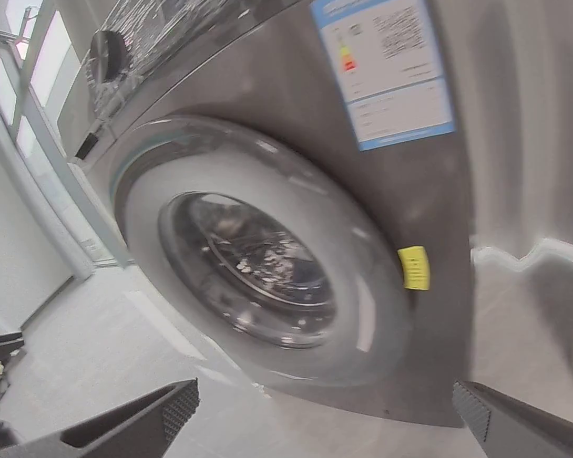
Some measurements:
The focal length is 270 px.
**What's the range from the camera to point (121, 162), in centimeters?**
36.4 centimeters

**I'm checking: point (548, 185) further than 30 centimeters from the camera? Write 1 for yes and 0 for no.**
1

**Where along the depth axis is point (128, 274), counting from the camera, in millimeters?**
2332 millimeters

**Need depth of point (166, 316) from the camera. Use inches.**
54.3 inches

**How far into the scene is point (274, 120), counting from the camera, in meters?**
0.217 meters

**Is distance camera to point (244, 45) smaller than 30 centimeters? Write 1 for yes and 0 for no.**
1

